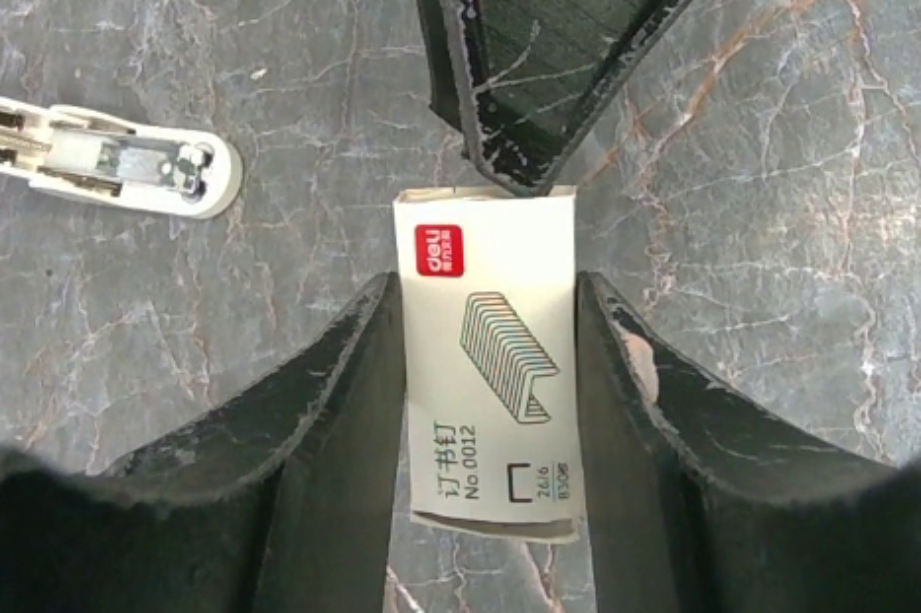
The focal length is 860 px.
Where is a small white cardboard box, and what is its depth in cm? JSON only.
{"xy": [484, 243], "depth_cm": 13.4}
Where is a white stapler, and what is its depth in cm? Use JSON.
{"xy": [89, 156], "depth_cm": 26.6}
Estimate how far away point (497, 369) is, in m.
0.137
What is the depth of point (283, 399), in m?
0.090
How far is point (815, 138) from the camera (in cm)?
22.6
